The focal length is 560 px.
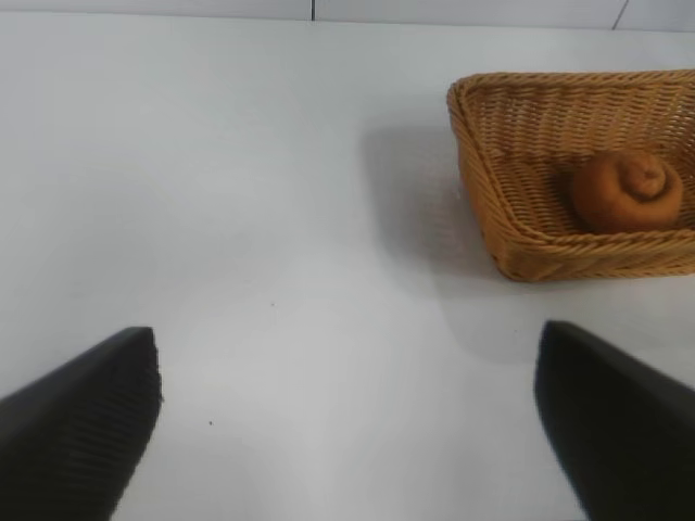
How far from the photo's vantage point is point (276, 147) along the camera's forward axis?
539mm

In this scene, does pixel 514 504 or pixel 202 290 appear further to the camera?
pixel 202 290

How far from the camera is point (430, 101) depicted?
1.981 ft

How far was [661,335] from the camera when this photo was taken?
444mm

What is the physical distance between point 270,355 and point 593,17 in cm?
60.9

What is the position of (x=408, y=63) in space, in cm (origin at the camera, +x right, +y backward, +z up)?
(6.2, -64.4, 20.7)

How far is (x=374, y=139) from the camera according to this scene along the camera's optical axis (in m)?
0.558

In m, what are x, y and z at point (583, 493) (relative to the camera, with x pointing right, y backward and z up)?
(0.043, -0.107, -0.047)

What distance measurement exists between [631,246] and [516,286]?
0.094 metres

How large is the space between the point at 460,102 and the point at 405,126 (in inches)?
4.56

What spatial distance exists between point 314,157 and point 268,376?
22.4 cm

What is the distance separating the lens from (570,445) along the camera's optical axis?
111 millimetres

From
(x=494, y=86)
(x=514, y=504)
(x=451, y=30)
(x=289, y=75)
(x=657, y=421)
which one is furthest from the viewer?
(x=451, y=30)

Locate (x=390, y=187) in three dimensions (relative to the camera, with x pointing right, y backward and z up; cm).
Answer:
(3.3, -51.7, 5.3)

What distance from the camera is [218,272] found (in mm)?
444

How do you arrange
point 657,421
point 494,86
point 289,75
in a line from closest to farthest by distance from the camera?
point 657,421
point 494,86
point 289,75

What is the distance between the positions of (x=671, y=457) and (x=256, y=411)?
33.2 cm

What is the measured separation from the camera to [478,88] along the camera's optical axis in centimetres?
48.7

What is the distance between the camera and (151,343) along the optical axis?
0.123 metres

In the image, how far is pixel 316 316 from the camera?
0.427 metres

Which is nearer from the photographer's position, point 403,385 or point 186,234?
point 403,385

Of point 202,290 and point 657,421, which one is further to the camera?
point 202,290

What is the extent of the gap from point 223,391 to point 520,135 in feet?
1.143
